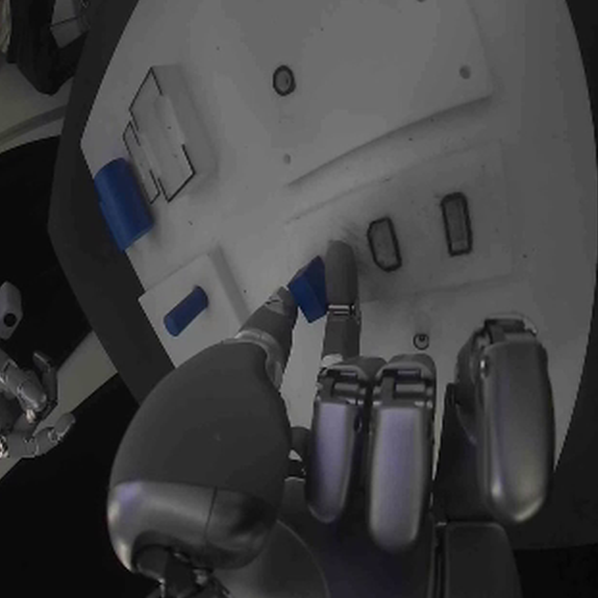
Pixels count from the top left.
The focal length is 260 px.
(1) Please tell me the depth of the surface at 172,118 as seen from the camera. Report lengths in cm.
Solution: 14.3 centimetres.
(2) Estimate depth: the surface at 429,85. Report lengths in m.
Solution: 0.090 metres.
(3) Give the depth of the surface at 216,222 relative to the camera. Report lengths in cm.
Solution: 18.8 centimetres.
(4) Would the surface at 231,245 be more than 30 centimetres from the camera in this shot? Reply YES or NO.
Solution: NO.
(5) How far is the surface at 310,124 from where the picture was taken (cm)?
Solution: 12.1 centimetres.
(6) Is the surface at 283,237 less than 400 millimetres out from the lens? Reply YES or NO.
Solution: YES.
